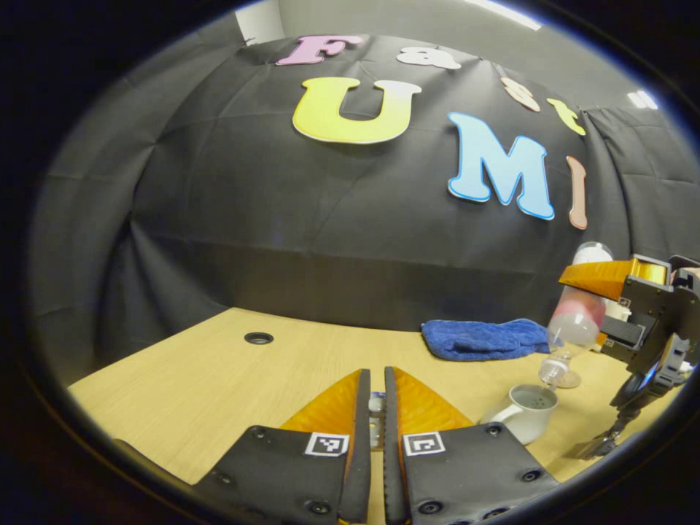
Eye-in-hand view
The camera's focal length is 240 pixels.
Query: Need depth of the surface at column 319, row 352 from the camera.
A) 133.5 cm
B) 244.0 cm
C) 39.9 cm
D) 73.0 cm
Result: C) 39.9 cm
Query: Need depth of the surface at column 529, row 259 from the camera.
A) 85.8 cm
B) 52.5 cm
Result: B) 52.5 cm
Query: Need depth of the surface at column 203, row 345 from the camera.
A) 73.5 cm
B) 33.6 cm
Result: B) 33.6 cm
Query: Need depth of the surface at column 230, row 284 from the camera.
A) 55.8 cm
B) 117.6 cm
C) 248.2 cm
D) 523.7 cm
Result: A) 55.8 cm
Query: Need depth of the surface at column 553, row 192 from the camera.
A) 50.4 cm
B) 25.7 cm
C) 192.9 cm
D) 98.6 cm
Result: A) 50.4 cm
